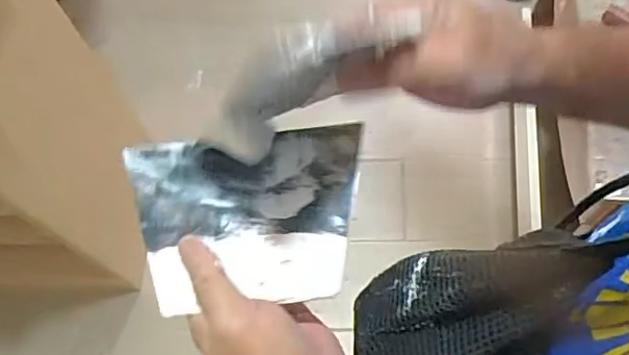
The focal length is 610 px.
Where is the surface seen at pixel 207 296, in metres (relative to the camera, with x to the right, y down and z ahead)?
(-0.056, 0.062, 0.316)

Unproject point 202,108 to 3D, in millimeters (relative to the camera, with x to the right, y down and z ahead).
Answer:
(-246, -150, 1349)

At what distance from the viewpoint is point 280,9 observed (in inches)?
72.18

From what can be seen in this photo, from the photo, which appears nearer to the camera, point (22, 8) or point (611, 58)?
point (611, 58)

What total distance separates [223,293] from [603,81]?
24.3cm

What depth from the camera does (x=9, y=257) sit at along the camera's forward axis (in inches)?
46.79

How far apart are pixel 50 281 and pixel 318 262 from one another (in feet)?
3.63

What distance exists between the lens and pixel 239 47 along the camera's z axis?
181.5 centimetres

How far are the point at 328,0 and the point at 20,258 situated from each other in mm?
1091

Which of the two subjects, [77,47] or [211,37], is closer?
[77,47]

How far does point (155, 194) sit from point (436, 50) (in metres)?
0.18

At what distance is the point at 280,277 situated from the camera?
33.9 cm

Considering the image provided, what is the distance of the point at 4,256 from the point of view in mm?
1189

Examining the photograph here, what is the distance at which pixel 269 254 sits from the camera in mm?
344

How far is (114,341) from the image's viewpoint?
4.065ft

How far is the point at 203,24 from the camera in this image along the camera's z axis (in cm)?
178.0

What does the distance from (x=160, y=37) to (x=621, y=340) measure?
67.05 inches

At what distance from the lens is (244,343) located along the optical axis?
0.30m

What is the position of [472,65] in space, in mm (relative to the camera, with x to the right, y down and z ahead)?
(81, -57, 308)

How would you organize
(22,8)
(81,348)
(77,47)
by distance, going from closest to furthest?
(22,8), (77,47), (81,348)

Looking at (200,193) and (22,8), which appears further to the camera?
(22,8)

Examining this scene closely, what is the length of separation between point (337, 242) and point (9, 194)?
0.65 m

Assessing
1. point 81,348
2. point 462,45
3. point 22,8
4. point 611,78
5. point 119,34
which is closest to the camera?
point 462,45
